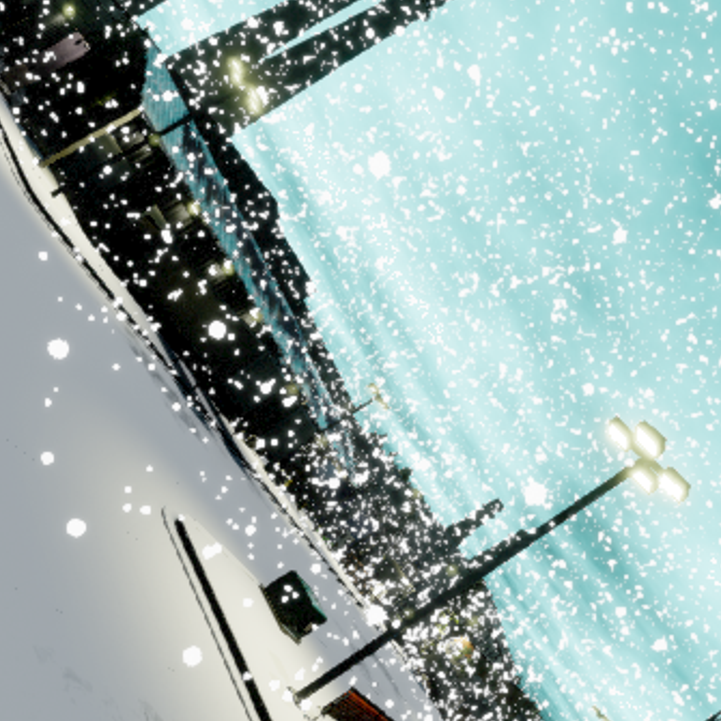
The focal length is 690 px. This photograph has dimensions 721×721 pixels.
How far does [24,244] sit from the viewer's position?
20.1 m

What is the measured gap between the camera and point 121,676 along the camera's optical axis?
833 centimetres

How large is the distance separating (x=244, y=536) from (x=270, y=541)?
610 cm

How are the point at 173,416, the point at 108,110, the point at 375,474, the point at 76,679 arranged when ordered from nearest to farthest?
the point at 76,679 → the point at 173,416 → the point at 108,110 → the point at 375,474

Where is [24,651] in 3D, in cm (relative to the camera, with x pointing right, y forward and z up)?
(-336, 676, -294)

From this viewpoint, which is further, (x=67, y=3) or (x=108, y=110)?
(x=67, y=3)

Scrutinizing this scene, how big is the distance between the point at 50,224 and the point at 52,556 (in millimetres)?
20748

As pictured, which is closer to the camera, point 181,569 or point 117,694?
point 117,694

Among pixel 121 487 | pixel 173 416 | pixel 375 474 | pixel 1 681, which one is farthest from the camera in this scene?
pixel 375 474

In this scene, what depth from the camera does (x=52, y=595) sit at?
8.07 metres

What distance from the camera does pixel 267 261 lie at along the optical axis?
49853 millimetres

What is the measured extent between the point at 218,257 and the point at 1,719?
143 feet

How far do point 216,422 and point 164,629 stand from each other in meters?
26.6

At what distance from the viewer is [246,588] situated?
17.3 meters

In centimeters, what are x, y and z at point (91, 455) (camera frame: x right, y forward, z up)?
(-510, 1316, -187)

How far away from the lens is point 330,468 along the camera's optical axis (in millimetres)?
76728

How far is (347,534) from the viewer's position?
2959 inches

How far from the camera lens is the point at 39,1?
45363 mm

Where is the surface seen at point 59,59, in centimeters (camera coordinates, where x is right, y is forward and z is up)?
(-1677, 4125, 1650)

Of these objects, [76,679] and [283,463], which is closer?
[76,679]

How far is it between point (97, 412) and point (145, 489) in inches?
82.2

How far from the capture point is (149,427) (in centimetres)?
2034

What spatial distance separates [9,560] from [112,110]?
36298 mm
